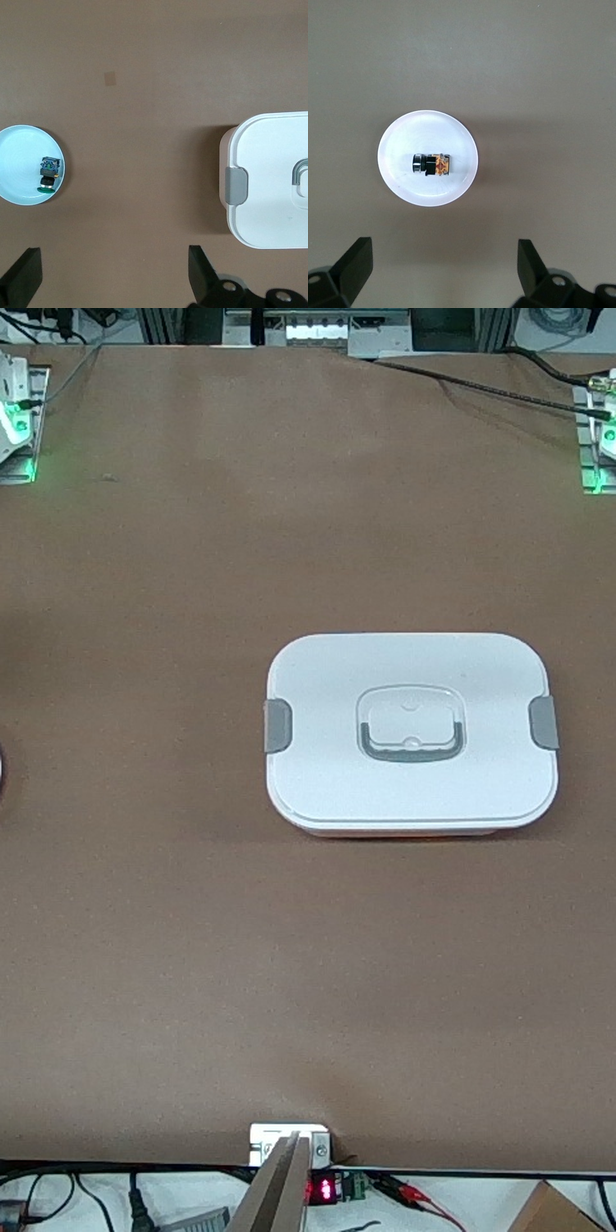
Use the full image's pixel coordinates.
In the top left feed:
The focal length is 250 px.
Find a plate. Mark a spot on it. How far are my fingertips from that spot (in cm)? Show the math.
Where the fingertips would meet: at (116, 251), depth ≈ 16.4 cm
Plate: at (11, 161), depth ≈ 57.8 cm
Ahead = object depth - fingertip depth = 57.8 - 16.4 = 41.4 cm
Right of the fingertips ≈ -27.2 cm
Down from the fingertips ≈ -5.2 cm
Distance = √(ahead² + right² + down²) = √(41.4² + (-27.2)² + (-5.2)²) = 49.8 cm
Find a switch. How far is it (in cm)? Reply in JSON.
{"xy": [48, 173], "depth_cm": 54.5}
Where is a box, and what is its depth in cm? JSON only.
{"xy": [283, 191], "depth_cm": 41.9}
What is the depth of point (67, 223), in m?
0.594
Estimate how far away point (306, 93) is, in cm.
54.5
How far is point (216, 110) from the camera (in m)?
0.554
